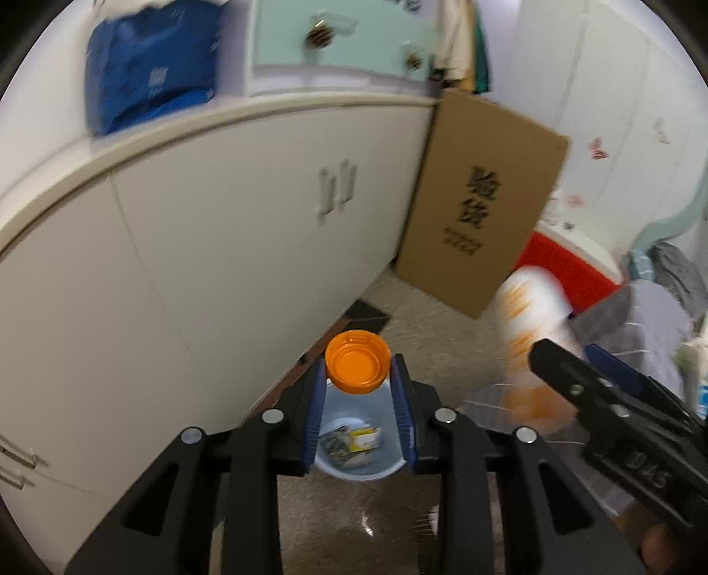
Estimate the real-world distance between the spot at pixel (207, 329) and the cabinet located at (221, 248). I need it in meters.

~0.142 m

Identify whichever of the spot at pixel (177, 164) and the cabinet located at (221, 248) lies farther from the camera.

the cabinet located at (221, 248)

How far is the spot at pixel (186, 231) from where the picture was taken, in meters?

~0.281 m

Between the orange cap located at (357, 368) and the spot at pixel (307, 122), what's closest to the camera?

the orange cap located at (357, 368)

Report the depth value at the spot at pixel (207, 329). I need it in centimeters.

~39.7 cm

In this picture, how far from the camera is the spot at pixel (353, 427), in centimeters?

~71.0 cm

